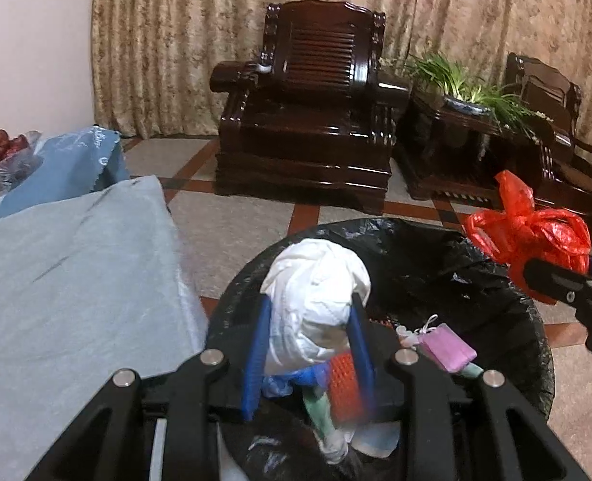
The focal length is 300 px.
Distance of the red bag seen at <528, 232> from the lens?
a. 4 cm b. 7 cm c. 13 cm
Answer: c. 13 cm
Distance of the potted plant seen at <466, 93> from the lens?
a. 122 cm b. 71 cm
Answer: a. 122 cm
Distance of the crumpled white plastic bag seen at <317, 291> from the lens?
a. 5 cm b. 18 cm c. 8 cm d. 12 cm
Answer: d. 12 cm
Distance of the black liner seen at <475, 284> from the lens?
a. 30 cm b. 48 cm c. 77 cm d. 122 cm
Answer: a. 30 cm
Distance of the point at <177, 353> from the lens?
a. 22 cm b. 42 cm
Answer: a. 22 cm
Distance of the point at <128, 182> from the lens?
a. 16 cm b. 47 cm c. 28 cm
Answer: b. 47 cm
What's the z-distance of the point at <326, 262> from the camera?
a. 7 cm b. 13 cm
Answer: b. 13 cm
